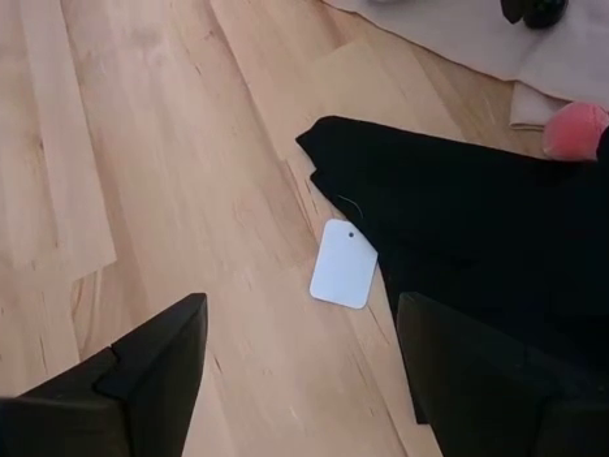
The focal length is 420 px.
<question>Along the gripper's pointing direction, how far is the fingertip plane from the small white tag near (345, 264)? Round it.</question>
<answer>Roughly 15 cm</answer>
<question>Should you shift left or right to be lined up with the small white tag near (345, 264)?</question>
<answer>Right</answer>
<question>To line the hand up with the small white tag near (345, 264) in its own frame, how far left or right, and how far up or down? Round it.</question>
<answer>4 cm right; 5 cm down</answer>
